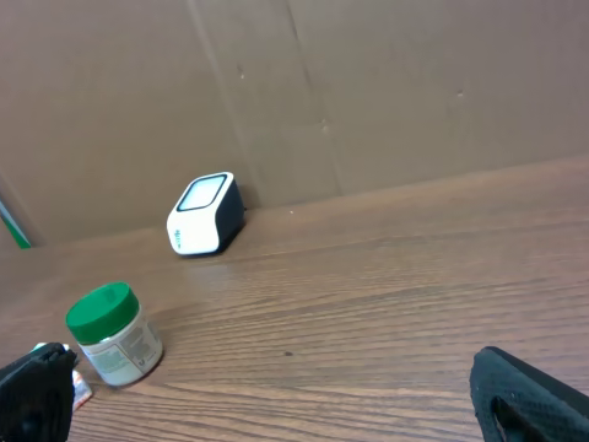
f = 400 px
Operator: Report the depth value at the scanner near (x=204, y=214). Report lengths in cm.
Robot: Looks like 58.1 centimeters.
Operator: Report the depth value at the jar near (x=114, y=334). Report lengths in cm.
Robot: Looks like 37.1 centimeters.
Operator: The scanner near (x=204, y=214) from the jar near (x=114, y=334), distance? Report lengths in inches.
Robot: I'd say 9.6 inches.
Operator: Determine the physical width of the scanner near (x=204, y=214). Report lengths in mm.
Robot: I'd put it at 127 millimeters.
